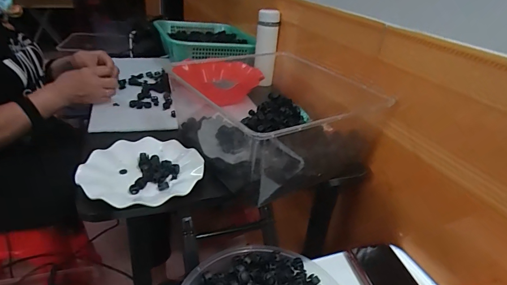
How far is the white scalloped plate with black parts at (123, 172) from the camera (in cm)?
55.0
